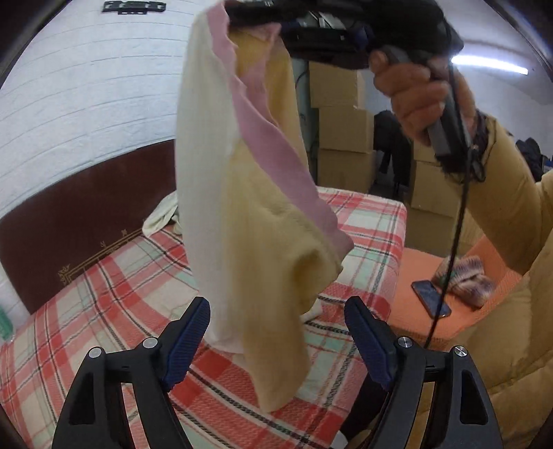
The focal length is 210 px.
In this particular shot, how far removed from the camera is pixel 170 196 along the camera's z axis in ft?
1.857

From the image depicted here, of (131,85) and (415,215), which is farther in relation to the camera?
(415,215)

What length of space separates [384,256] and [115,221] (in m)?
0.657

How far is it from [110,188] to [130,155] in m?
0.106

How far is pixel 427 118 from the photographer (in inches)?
4.09

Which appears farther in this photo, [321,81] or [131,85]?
[321,81]

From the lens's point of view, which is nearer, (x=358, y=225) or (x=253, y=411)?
(x=253, y=411)

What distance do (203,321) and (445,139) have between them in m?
0.195

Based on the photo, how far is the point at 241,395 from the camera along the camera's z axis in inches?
7.44

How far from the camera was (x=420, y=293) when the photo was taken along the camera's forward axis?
1.597 feet

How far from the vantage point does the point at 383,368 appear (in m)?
0.060

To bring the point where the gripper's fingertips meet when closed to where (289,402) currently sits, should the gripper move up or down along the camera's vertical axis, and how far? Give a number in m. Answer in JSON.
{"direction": "down", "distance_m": 0.135}

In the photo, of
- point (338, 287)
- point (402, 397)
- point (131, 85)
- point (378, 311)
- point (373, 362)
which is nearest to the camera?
point (402, 397)

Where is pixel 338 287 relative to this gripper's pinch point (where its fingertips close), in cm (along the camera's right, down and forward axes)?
(9.5, 3.7, 19.1)

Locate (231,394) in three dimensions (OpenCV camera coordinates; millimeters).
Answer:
(-51, 170, 189)

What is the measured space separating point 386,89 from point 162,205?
601mm

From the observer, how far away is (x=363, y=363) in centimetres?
21.2

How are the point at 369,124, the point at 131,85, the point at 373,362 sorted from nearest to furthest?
the point at 373,362
the point at 131,85
the point at 369,124

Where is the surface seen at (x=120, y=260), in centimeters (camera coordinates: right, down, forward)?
(-38.0, 4.5, 41.5)

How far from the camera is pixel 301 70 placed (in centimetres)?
106.4

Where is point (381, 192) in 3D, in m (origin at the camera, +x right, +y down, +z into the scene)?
(1.026, -0.486, 1.911)

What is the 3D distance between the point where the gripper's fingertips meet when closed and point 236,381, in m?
0.152

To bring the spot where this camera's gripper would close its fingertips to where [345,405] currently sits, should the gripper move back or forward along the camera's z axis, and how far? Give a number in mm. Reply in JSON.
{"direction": "forward", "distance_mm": 40}

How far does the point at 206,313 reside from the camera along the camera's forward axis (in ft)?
0.328

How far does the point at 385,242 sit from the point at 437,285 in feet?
0.940

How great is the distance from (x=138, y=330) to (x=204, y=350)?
12.1 centimetres

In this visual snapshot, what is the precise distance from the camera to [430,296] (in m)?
0.471
